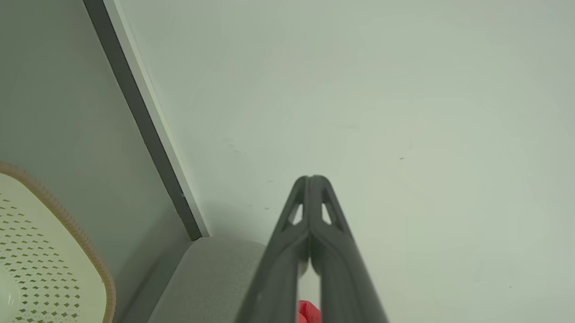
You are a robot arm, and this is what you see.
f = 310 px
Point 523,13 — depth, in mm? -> 445 millimetres
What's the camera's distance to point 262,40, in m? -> 0.563 metres
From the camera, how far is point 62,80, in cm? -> 54.9 centimetres
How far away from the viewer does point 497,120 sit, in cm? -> 50.8 centimetres
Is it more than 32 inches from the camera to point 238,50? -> Nope
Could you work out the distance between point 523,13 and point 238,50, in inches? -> 18.8 inches
